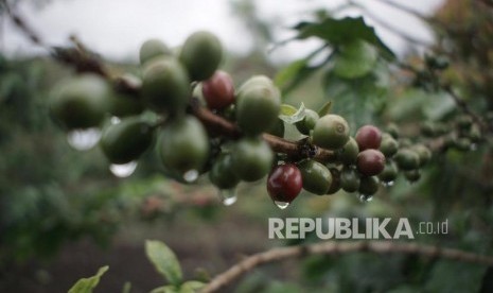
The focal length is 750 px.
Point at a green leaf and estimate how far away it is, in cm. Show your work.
Position in the image: (344, 32)
Opposite edges: (296, 26), (392, 52)
Apparent size = sqrt((392 - 296)^2 + (52 - 26)^2) = 99 px
Actual size: about 5.5 cm
Depth = focal length * actual size / apparent size = 750 * 5.5 / 99 = 41.7 cm
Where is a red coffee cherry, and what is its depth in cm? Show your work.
Position in the image: (284, 183)
Opposite edges: (277, 201), (292, 164)
Apparent size = sqrt((292 - 277)^2 + (201 - 164)^2) = 40 px
Actual size: about 1.4 cm
Depth = focal length * actual size / apparent size = 750 * 1.4 / 40 = 26.2 cm
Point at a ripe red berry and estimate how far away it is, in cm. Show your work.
Position in the image: (218, 90)
Opposite edges: (216, 108), (221, 71)
Apparent size = sqrt((221 - 216)^2 + (108 - 71)^2) = 37 px
Actual size: about 1.2 cm
Depth = focal length * actual size / apparent size = 750 * 1.2 / 37 = 24.3 cm
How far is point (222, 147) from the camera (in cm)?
26.0
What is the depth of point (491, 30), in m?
0.55
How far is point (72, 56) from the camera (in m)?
0.22
